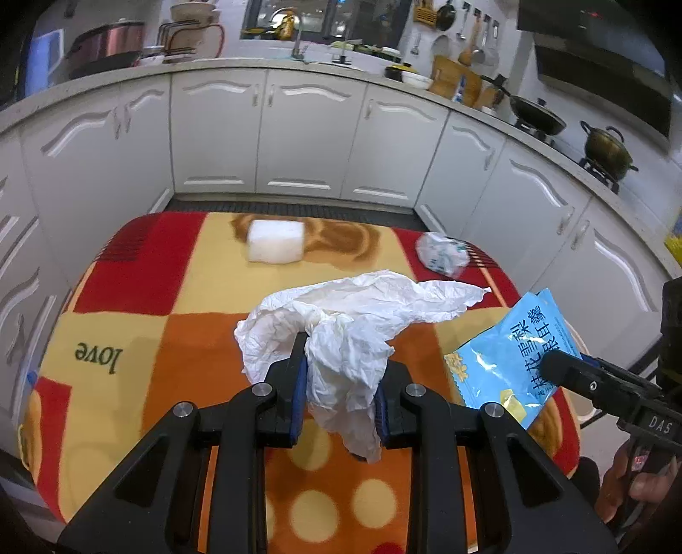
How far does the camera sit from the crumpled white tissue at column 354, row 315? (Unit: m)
Somewhere near 0.112 m.
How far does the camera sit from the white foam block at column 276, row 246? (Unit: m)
Somewhere near 0.260 m.
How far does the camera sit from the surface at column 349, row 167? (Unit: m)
Somewhere near 1.271 m.
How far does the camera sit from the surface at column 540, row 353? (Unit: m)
Somewhere near 0.135 m.
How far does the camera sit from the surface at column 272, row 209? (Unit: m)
Somewhere near 1.292 m.
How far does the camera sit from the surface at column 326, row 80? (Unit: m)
Somewhere near 0.920 m.
